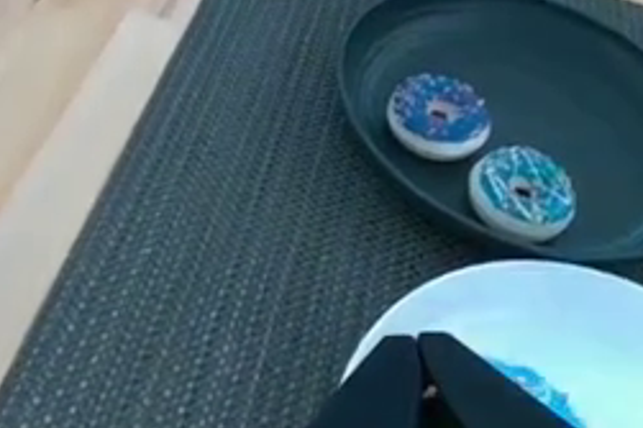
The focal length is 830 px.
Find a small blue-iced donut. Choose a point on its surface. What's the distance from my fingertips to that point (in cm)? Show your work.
Where the fingertips would meet: pixel (423, 377), depth ≈ 11.0 cm
Small blue-iced donut: pixel (434, 108), depth ≈ 39.9 cm
Ahead = object depth - fingertip depth = 39.9 - 11.0 = 28.9 cm
Right of the fingertips ≈ 3.2 cm
Down from the fingertips ≈ -7.8 cm
Distance = sqrt(ahead^2 + right^2 + down^2) = sqrt(28.9^2 + 3.2^2 + (-7.8)^2) = 30.1 cm
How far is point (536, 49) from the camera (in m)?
0.469
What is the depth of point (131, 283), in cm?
32.3
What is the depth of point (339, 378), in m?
0.316
